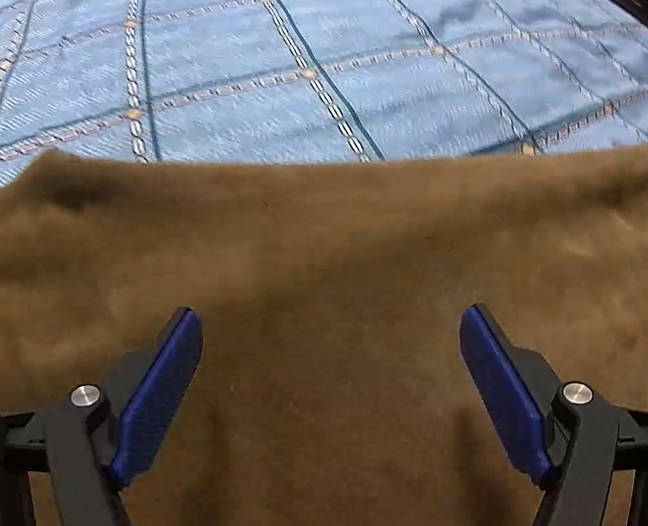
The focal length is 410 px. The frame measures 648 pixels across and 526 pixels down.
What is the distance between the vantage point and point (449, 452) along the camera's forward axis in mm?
132

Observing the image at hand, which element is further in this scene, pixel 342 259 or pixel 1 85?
pixel 1 85

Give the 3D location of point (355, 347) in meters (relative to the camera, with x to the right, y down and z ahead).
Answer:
(0.011, 0.031, 0.152)

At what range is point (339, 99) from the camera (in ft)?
0.92

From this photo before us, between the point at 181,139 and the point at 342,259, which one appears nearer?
the point at 342,259

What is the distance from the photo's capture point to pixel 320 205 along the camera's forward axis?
0.18 metres

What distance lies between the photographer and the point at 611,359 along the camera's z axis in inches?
6.03

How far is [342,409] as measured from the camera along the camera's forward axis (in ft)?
0.46

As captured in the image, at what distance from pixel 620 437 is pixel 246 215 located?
0.16 m

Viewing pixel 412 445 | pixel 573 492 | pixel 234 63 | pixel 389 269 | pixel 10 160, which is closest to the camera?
pixel 573 492

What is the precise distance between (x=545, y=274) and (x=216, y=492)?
0.537 ft

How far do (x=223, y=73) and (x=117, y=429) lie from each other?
0.906 feet

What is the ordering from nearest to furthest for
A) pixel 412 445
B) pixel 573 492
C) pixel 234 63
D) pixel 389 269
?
pixel 573 492 < pixel 412 445 < pixel 389 269 < pixel 234 63

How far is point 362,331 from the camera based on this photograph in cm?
15.5

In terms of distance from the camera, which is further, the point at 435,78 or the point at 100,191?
the point at 435,78

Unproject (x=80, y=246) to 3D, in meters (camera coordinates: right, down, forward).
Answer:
(-0.108, -0.004, 0.163)

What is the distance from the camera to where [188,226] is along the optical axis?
0.17m

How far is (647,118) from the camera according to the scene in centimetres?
31.5

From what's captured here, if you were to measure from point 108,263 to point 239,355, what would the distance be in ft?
0.23

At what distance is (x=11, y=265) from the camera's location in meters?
0.15

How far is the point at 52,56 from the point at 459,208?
0.35 m

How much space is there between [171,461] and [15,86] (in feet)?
1.03

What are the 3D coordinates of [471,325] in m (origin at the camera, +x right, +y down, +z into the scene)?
(0.041, 0.018, 0.112)
